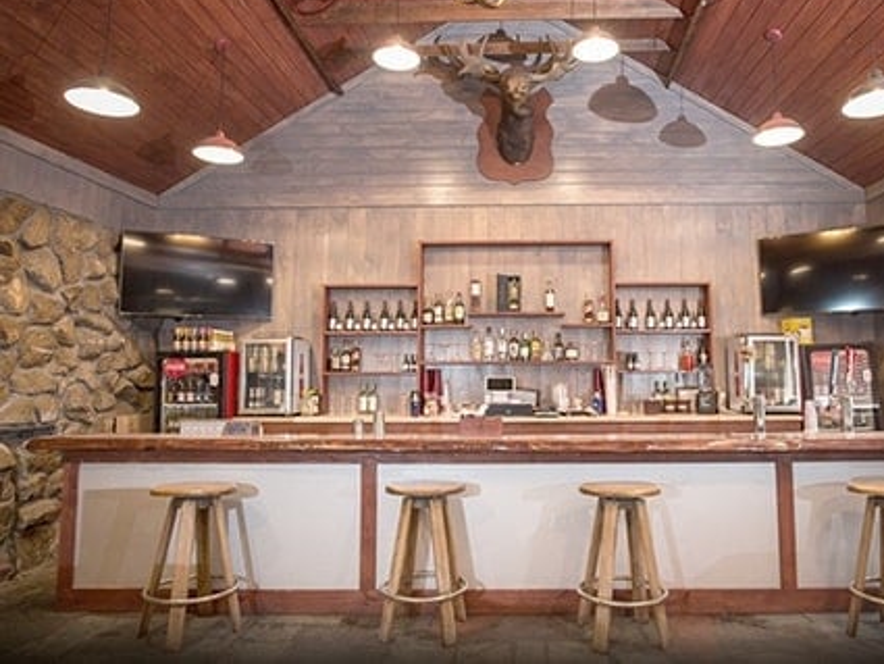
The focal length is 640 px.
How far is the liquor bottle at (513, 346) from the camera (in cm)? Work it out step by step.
Endpoints: (513, 334), (513, 361)
Physical span ≈ 22.8 cm
Apparent span = 361 - 334 = 27 px
Depth = focal length * physical span / apparent span = 640 * 22.8 / 27 = 540.4 cm
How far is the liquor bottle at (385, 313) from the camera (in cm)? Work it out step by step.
Endpoints: (386, 300), (384, 330)
Physical span ≈ 25.9 cm
Apparent span = sqrt((386 - 384)^2 + (330 - 300)^2) = 30 px
Depth = focal length * physical span / apparent span = 640 * 25.9 / 30 = 552.5 cm
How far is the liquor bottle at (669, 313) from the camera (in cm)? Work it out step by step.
Endpoints: (665, 299), (671, 329)
Physical span ≈ 26.5 cm
Apparent span = sqrt((671 - 665)^2 + (329 - 299)^2) = 31 px
Depth = focal length * physical span / apparent span = 640 * 26.5 / 31 = 547.1 cm
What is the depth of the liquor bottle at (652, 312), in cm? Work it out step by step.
Endpoints: (650, 298), (650, 329)
Physical span ≈ 26.8 cm
Apparent span = 329 - 298 = 31 px
Depth = focal length * physical span / apparent span = 640 * 26.8 / 31 = 553.3 cm
